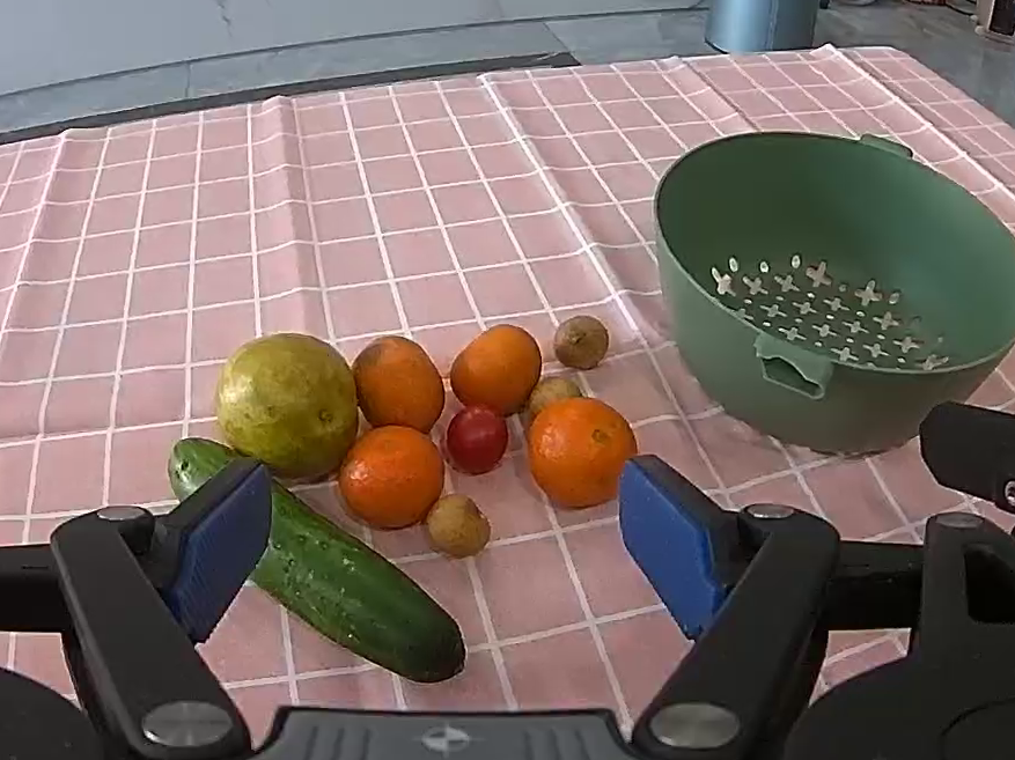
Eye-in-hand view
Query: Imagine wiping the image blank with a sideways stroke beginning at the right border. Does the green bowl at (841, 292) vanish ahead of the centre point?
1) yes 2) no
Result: 1)
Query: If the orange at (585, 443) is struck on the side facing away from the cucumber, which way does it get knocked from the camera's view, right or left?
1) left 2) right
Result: 1)
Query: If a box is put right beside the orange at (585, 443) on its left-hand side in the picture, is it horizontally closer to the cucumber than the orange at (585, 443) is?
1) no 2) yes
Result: 2)
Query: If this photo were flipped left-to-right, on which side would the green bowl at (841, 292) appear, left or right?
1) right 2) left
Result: 2)
